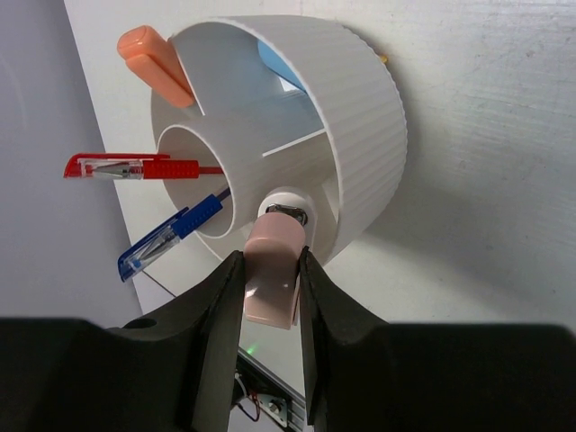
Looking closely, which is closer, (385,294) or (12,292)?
(385,294)

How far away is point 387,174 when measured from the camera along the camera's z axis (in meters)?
0.184

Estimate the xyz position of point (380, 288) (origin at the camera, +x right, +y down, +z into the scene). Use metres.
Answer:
(0.075, 0.055, 0.288)

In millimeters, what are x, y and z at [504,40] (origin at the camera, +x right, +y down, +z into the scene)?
(105, -88, 169)

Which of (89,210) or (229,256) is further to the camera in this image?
(89,210)

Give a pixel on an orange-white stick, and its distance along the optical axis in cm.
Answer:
(153, 49), 17.1 cm

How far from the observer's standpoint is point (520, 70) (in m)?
0.170

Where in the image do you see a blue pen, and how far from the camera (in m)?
[166, 238], 0.188 m

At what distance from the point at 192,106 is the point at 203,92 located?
0.083 feet

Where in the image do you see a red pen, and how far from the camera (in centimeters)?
(135, 168), 18.3 centimeters

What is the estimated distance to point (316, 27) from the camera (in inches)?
6.72

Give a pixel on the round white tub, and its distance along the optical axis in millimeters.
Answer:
(360, 135), 157 millimeters

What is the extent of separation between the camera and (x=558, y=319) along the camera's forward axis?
0.207 m

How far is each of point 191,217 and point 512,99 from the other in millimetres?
177

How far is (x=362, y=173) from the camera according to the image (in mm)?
161

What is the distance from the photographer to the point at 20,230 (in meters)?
0.517

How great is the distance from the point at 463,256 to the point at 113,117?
45.1 centimetres

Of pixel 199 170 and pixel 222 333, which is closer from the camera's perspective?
pixel 222 333

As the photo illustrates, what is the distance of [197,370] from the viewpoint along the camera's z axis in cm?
6.7

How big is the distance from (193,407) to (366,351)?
0.148 ft

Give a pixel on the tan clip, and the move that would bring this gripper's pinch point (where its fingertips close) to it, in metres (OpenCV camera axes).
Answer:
[268, 283], offset (-0.002, 0.009, -0.007)

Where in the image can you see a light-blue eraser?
(274, 58)

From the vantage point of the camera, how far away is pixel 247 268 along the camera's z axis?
0.455ft
